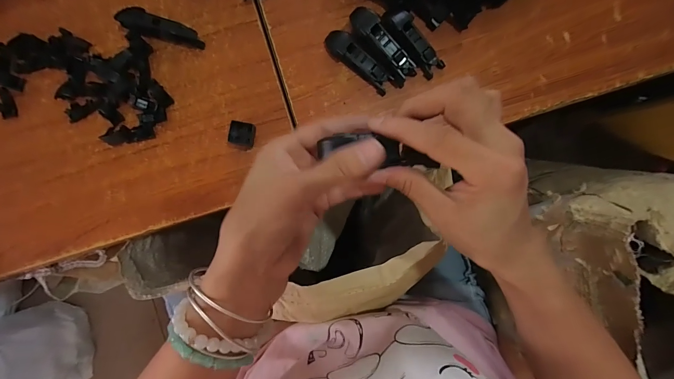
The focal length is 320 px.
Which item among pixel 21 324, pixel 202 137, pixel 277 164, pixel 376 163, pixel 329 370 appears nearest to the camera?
pixel 376 163

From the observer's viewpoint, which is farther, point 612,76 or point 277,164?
point 612,76

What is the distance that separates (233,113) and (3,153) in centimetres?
20.6

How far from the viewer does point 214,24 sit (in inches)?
11.52

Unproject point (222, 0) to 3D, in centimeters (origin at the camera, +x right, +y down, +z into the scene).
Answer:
(-10.5, -17.3, 29.3)

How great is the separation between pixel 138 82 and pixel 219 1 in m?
0.104

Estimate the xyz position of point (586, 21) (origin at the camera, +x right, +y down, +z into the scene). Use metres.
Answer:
(0.240, -0.161, 0.307)

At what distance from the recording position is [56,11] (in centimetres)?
28.6

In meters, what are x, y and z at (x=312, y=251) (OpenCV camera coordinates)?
(-0.027, 0.070, 0.362)

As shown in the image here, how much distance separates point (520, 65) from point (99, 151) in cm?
39.9

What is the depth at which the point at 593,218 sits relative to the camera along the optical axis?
0.881ft

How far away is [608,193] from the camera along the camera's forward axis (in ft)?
1.041

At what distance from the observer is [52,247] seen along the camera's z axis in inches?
11.11

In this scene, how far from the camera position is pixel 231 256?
17.5 centimetres

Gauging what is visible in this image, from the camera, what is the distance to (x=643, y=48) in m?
0.313

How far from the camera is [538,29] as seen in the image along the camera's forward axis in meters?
0.305

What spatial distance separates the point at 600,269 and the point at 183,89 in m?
0.397

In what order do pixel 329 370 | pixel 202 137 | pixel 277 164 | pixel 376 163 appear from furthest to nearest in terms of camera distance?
pixel 202 137 → pixel 329 370 → pixel 277 164 → pixel 376 163

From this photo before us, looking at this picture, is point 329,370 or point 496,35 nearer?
point 329,370

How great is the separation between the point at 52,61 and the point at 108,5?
7.0 cm

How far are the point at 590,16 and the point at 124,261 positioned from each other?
51.6 cm

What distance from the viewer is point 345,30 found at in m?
0.298

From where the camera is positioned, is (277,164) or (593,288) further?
(593,288)
